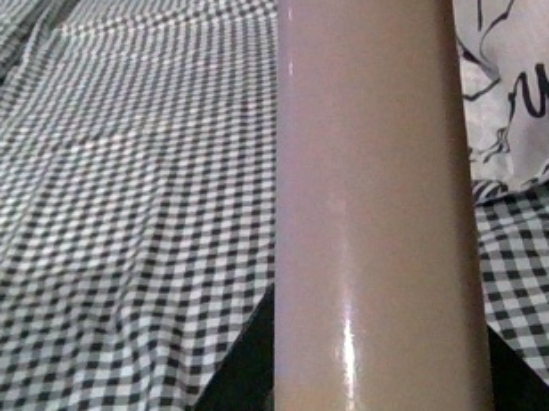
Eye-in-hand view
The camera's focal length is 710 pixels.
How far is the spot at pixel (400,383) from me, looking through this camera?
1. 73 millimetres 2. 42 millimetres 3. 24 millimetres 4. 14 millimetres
1
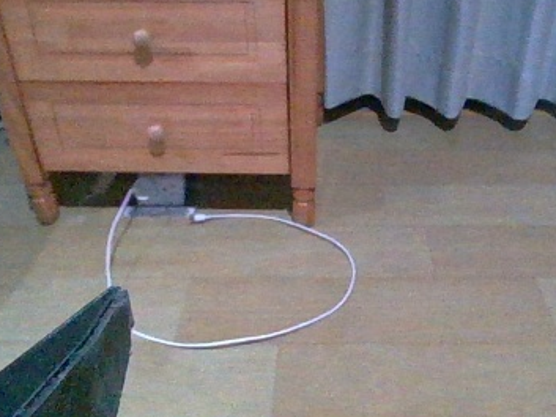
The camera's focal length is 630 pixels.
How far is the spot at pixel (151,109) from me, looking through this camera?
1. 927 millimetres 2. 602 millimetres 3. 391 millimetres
1
